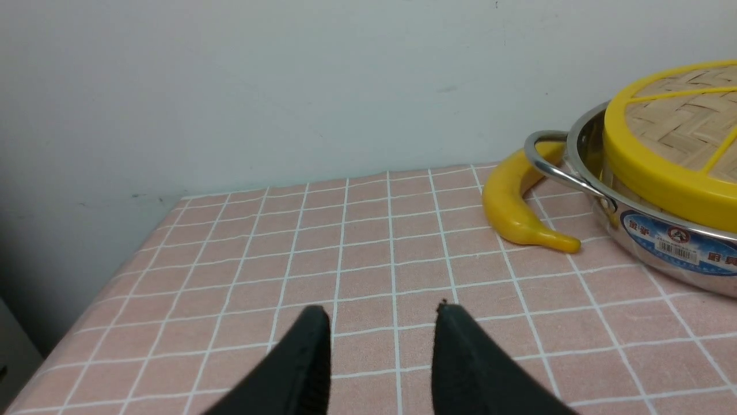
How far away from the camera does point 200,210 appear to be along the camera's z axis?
56.4 cm

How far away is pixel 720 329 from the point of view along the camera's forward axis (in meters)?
0.332

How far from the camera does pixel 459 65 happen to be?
517 mm

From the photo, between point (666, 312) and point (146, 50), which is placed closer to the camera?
point (666, 312)

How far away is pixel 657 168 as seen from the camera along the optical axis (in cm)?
34.6

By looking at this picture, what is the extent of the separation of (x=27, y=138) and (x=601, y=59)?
60.7 centimetres

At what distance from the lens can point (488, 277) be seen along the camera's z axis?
40.2cm

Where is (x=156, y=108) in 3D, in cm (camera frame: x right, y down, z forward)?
(-22.6, -11.1, 55.0)

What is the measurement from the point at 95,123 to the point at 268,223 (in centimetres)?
22.4

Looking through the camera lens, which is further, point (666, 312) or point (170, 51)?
point (170, 51)

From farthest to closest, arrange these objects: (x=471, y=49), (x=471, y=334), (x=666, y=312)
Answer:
(x=471, y=49) > (x=666, y=312) > (x=471, y=334)

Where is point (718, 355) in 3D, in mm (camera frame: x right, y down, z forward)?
(210, 86, 316)

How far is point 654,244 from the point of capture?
1.132 feet

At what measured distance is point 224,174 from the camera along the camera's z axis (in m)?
0.591

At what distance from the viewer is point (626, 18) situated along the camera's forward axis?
0.487 metres

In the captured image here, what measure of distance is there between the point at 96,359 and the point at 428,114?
14.68 inches

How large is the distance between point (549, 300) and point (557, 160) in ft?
0.533

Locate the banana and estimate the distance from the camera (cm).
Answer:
(512, 211), 43.1 cm
